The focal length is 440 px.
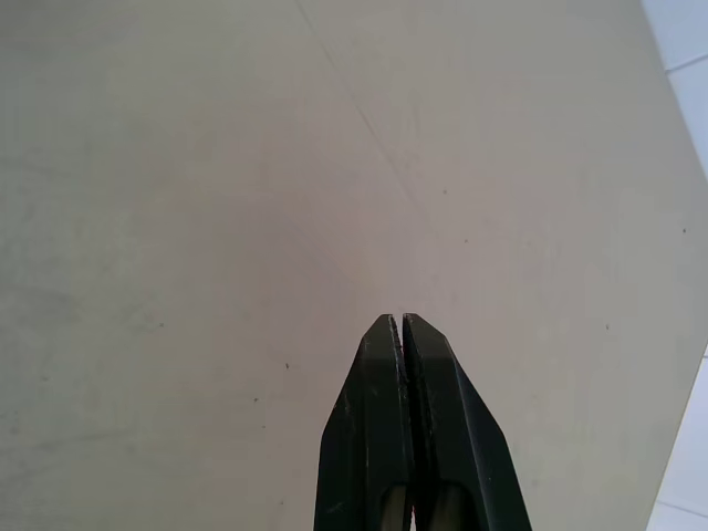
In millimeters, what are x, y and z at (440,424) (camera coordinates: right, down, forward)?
(14, 24, 66)

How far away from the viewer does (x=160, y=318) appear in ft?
0.453

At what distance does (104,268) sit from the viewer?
13.3 cm

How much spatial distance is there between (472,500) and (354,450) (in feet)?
0.058

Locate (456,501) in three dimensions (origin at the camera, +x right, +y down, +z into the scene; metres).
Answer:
(0.015, 0.033, 0.060)

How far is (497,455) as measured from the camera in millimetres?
66

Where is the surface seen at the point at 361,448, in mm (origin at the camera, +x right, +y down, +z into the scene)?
(2, 27, 64)

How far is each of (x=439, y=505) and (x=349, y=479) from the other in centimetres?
1.3

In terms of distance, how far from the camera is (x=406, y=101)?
21.0 centimetres

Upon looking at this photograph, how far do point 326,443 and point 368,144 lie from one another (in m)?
0.149

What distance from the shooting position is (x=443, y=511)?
0.061 metres

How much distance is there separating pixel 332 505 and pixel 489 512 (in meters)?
0.022

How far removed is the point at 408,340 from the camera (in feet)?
0.284

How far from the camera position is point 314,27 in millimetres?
187

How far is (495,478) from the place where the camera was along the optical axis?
0.204 feet

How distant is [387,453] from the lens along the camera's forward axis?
0.062 metres
